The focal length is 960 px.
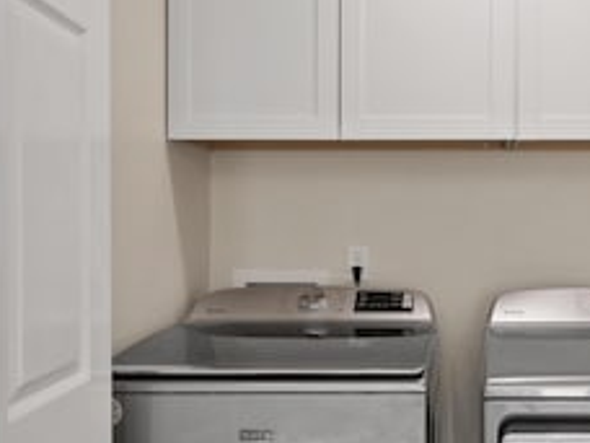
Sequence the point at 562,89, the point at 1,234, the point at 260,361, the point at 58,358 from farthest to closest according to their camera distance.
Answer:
the point at 562,89 > the point at 260,361 > the point at 58,358 > the point at 1,234

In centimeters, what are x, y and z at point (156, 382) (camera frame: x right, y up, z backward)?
(-28, -33, -204)

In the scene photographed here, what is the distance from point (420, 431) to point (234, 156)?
128 centimetres

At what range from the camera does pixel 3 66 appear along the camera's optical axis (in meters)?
1.32

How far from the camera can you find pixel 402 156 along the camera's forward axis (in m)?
2.89

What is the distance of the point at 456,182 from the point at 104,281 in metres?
1.40

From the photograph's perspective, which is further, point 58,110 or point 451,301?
point 451,301

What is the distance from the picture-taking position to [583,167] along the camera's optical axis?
110 inches

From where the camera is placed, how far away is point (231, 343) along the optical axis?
2.41 meters

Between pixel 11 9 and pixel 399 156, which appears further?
pixel 399 156

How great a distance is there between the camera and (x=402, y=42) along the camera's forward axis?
8.47ft

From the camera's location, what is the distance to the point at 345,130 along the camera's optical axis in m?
2.61

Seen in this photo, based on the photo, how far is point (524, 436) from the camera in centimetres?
193

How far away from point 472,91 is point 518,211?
469mm

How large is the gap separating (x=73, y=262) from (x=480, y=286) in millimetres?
1523

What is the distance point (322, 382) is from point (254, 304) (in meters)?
0.79

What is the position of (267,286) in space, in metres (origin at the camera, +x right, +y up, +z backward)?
(-0.07, -0.19, -2.85)

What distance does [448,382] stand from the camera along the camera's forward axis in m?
2.86

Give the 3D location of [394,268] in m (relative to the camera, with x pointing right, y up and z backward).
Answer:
(0.30, -0.14, -2.87)

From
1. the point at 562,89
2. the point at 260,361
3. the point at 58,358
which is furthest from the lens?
the point at 562,89

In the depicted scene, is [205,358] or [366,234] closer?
[205,358]

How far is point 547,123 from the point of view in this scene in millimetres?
2507

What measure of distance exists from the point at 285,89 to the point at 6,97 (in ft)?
4.47
